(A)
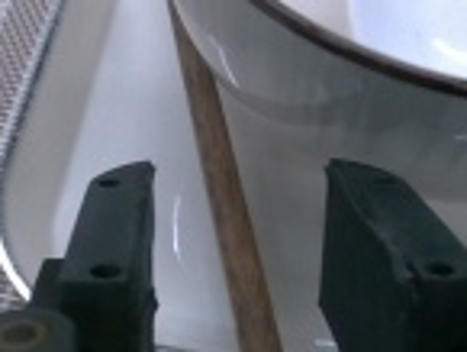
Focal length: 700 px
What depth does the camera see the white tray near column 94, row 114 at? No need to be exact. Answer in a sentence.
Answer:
It's 16 cm away.
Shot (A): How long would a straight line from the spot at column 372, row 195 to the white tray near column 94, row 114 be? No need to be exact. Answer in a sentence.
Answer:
My estimate is 9 cm.
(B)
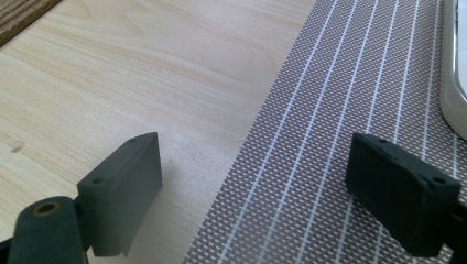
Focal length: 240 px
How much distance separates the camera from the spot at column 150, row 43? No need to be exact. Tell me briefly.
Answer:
14 cm, roughly.
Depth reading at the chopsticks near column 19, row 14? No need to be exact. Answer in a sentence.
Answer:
Its depth is about 15 cm.
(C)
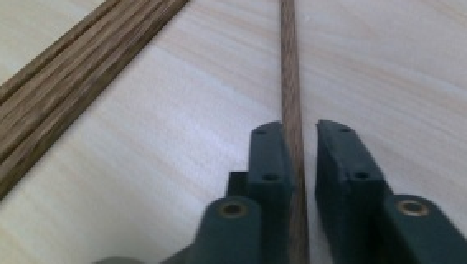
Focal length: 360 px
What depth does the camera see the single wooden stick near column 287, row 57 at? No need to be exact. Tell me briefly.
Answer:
Around 14 cm.
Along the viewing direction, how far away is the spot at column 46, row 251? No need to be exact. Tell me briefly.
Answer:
Depth: 12 cm.
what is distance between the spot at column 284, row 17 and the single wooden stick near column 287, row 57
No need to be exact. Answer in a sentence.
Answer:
I get 2 cm.
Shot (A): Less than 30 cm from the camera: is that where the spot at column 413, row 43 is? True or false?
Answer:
true
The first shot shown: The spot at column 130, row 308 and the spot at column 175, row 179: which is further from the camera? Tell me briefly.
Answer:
The spot at column 175, row 179, I'd say.
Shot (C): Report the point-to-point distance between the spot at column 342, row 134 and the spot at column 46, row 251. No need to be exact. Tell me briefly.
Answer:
roughly 10 cm
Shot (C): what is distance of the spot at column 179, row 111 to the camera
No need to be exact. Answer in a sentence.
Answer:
I'd estimate 13 cm.
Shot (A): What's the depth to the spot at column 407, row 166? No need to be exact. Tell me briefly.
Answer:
Somewhere near 9 cm.
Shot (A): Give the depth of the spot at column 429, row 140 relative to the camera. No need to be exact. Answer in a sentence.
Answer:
I'd say 10 cm.
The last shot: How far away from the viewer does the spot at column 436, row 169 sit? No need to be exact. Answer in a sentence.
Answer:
I'd say 11 cm.
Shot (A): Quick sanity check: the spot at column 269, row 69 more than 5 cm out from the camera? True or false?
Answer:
true
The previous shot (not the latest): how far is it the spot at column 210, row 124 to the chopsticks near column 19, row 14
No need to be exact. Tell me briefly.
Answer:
Close to 15 cm.
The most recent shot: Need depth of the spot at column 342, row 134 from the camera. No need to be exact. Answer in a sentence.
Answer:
That's 9 cm.
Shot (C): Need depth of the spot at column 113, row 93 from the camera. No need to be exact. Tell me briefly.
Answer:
Close to 14 cm.
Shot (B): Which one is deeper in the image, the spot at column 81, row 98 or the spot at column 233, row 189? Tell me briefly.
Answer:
the spot at column 81, row 98
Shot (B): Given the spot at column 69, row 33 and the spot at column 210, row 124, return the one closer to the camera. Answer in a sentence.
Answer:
The spot at column 210, row 124 is closer to the camera.
